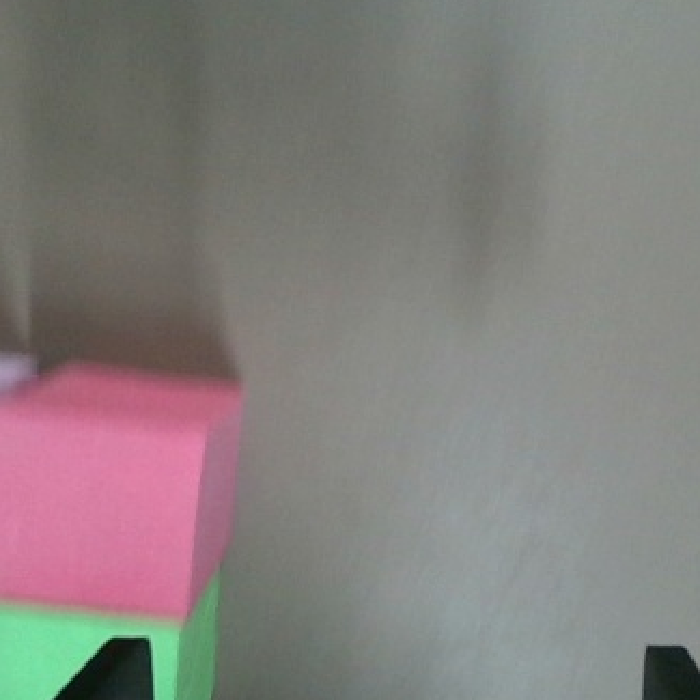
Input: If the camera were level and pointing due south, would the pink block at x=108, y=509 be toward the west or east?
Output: East
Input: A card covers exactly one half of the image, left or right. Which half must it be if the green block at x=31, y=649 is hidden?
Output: Left
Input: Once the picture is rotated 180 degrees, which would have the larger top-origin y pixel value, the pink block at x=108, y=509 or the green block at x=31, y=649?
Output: The pink block
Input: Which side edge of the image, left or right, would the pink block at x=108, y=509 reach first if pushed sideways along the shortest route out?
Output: Left
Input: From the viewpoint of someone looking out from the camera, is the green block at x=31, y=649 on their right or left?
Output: Left
